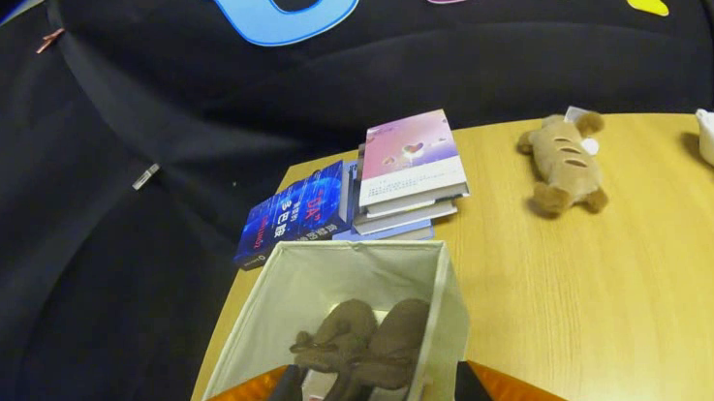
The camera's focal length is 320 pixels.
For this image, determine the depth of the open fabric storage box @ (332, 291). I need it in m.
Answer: The depth is 0.383m.
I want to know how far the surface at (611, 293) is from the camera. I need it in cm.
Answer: Close to 28.3cm.
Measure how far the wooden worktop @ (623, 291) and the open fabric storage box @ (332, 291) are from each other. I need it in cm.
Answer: My estimate is 37.8cm.
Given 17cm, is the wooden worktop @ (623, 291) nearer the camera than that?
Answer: No
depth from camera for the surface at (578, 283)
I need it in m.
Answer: The camera is 0.318m from the surface at (578, 283).
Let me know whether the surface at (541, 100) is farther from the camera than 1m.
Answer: No
